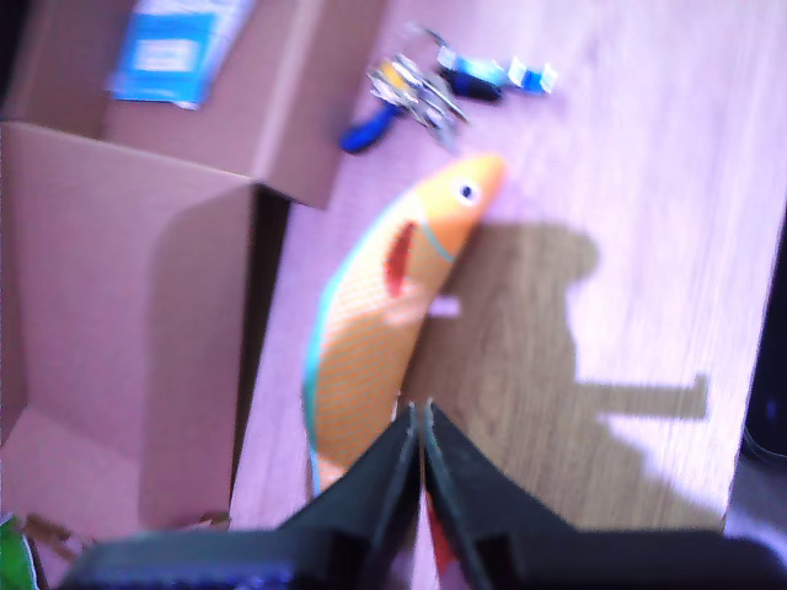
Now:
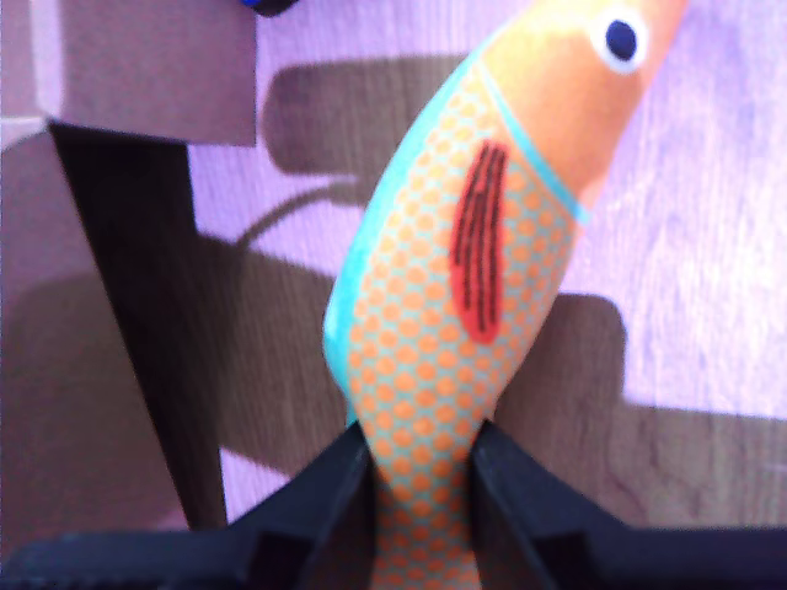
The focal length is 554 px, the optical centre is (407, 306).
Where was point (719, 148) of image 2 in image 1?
[529, 259]
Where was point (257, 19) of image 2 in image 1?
[344, 155]
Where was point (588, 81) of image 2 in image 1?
[464, 215]
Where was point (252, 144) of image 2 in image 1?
[325, 210]
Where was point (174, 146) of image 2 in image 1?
[284, 202]
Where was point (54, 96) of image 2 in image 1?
[259, 172]
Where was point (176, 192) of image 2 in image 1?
[278, 224]
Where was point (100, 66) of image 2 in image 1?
[277, 164]
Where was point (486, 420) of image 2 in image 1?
on the gripper
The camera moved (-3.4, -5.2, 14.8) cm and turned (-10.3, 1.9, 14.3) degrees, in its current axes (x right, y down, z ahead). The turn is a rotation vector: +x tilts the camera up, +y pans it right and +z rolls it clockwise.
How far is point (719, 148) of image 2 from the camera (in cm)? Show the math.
Match in image 1: (529, 259)
Lens distortion: small
Without the rotation = (529, 259) rotated by (10.3, -1.9, -14.3) degrees = (486, 130)
Disparity in x = 486 - 719 = -233 px
Pixels from centre = 486 - 407 = 79 px
Depth = (focal length * move right - pixels from centre * move ahead) / disparity = (554 * (-3.4) - 79 * 14.8) / (-233) = (-1883.6 - 1169.2) / (-233) = -3052.8 / (-233) = 13.1 cm
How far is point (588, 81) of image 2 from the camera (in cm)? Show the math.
Match in image 1: (464, 215)
Lens distortion: small
Without the rotation = (464, 215) rotated by (10.3, -1.9, -14.3) degrees = (410, 100)
Disparity in x = 410 - 588 = -178 px
Pixels from centre = 410 - 407 = 3 px
Depth = (focal length * move right - pixels from centre * move ahead) / disparity = (554 * (-3.4) - 3 * 14.8) / (-178) = (-1883.6 - 44.4) / (-178) = -1928 / (-178) = 10.8 cm
